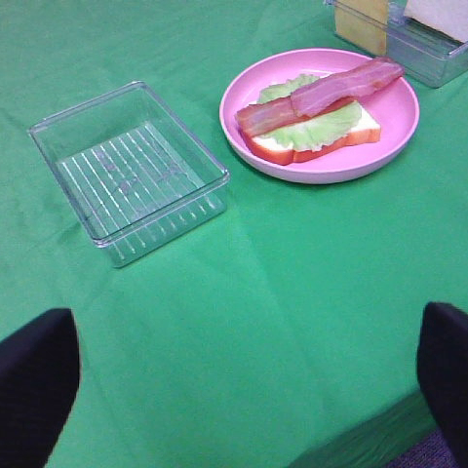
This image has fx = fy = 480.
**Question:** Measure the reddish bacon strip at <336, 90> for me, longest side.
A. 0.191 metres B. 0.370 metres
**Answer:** A.

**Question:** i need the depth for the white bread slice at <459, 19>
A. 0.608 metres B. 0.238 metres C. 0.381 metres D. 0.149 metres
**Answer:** A.

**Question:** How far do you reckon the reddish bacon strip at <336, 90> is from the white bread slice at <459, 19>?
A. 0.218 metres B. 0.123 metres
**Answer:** A.

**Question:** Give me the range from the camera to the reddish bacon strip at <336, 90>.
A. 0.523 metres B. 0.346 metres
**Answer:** A.

